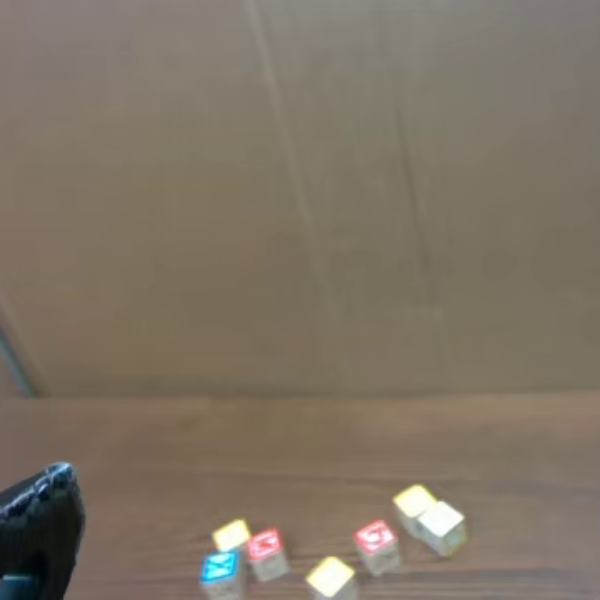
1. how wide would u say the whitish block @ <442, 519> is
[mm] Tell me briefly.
For the whitish block @ <442, 519>, the width is 42 mm.
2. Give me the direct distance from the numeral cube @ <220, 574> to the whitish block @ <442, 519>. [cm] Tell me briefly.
Straight-line distance, the numeral cube @ <220, 574> to the whitish block @ <442, 519>: 21.0 cm.
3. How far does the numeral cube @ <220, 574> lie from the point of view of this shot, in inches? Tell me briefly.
From the viewpoint of this photo, the numeral cube @ <220, 574> is 19.6 in away.
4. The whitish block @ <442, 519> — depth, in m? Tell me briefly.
Relative to the camera, the whitish block @ <442, 519> sits at a depth of 0.491 m.
